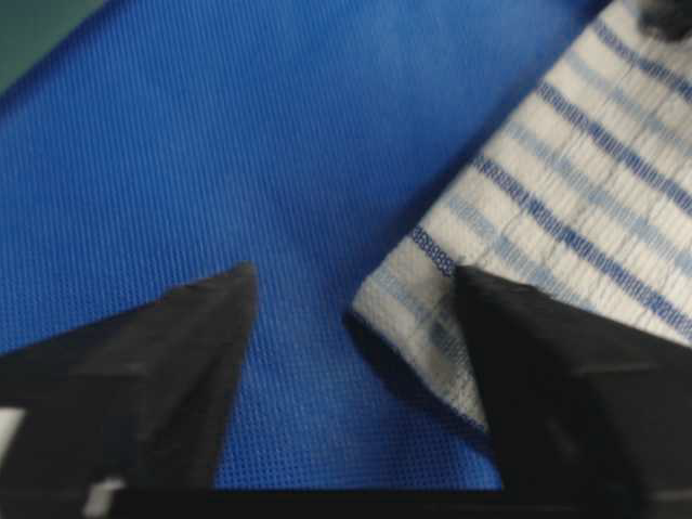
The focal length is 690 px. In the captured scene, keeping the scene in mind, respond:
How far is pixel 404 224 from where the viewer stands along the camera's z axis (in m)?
0.18

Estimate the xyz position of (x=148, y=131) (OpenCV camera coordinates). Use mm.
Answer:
(-51, -33, 179)

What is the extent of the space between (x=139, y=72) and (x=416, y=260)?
0.09 m

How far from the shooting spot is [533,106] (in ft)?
0.59

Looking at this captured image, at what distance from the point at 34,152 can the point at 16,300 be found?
0.127 ft

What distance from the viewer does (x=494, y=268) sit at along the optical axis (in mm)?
168

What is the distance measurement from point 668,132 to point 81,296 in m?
0.15

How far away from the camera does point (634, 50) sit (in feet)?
0.62

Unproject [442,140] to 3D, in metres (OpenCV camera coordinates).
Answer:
(0.026, -0.032, 0.183)

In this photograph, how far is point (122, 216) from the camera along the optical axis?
0.17m

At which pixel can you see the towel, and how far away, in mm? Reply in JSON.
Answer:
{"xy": [540, 195], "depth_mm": 175}

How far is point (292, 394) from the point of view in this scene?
16.3cm

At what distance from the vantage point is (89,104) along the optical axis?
179mm

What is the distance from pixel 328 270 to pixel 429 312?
2.7 cm

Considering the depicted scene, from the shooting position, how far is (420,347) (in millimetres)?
161
